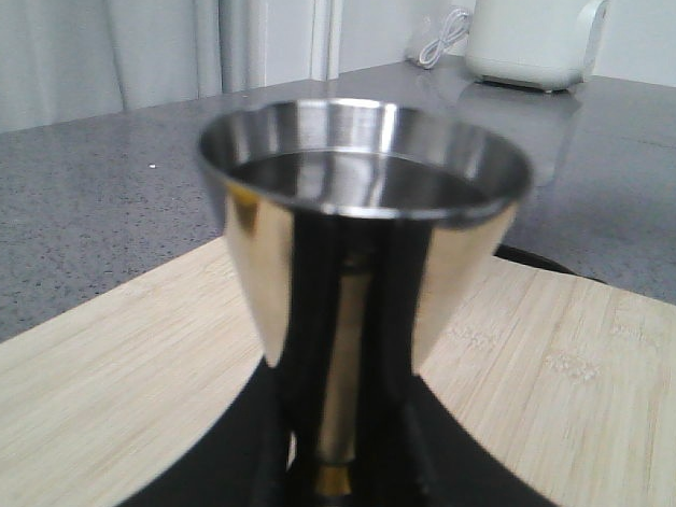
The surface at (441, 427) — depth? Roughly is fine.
8 centimetres
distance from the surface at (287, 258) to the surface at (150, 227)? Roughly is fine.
31 centimetres
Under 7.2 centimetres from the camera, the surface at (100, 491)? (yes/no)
no
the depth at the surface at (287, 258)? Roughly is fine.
6 centimetres
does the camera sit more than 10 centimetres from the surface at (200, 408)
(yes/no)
yes
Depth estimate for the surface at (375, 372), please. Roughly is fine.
7 centimetres
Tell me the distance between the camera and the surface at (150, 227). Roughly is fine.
34 centimetres
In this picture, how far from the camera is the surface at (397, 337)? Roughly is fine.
7 centimetres
